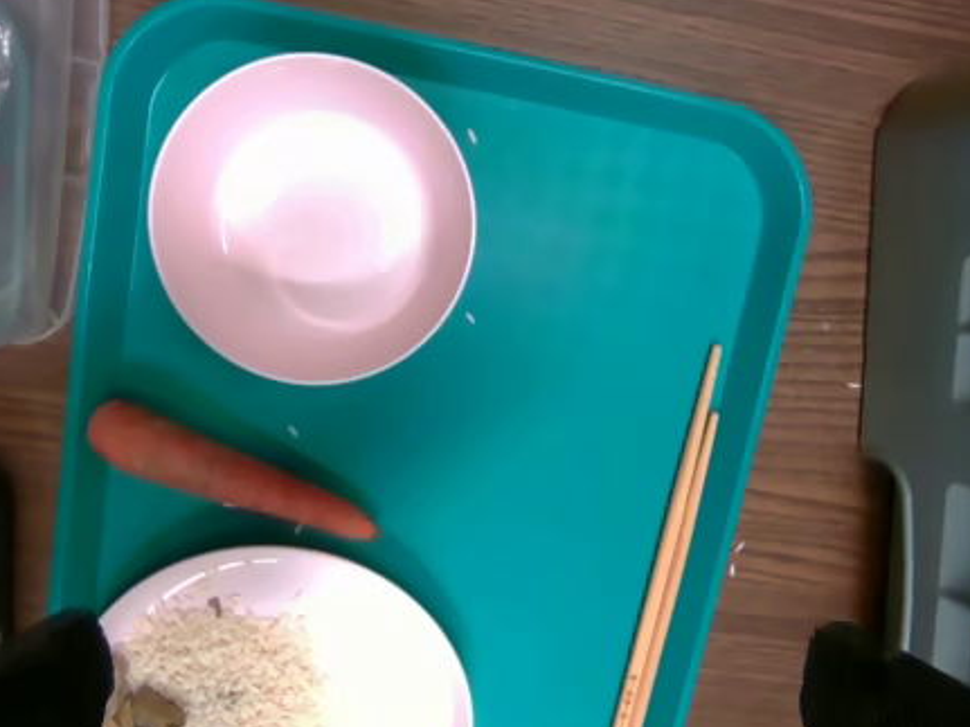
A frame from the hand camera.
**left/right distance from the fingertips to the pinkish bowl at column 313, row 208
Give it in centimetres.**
Left 6.2 centimetres

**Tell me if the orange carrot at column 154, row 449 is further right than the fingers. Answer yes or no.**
No

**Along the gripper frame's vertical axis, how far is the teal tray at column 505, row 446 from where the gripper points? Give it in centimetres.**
Down 10.1 centimetres

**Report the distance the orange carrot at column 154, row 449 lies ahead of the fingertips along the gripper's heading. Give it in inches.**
7.3 inches

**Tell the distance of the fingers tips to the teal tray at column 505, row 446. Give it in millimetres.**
248 millimetres

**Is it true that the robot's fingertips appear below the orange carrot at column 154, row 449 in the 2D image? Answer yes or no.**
Yes

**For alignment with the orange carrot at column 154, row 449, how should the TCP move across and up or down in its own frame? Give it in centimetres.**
Left 12.5 centimetres, then down 8.0 centimetres

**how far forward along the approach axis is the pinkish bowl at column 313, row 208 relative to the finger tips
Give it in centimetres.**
24.1 centimetres

